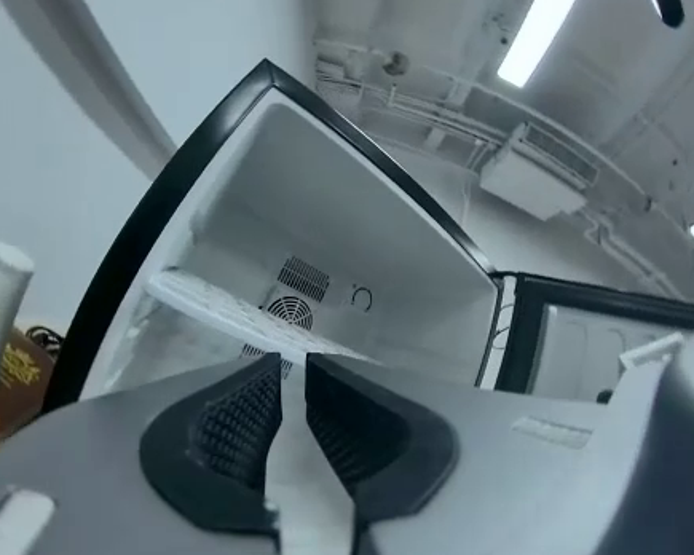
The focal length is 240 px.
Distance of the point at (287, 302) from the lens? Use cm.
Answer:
36.8 cm
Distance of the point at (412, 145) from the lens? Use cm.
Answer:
218.5 cm
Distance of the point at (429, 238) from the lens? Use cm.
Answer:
26.0 cm
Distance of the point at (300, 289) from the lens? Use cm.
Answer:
38.7 cm
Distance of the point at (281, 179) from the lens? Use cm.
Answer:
23.5 cm
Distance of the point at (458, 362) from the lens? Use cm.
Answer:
33.1 cm
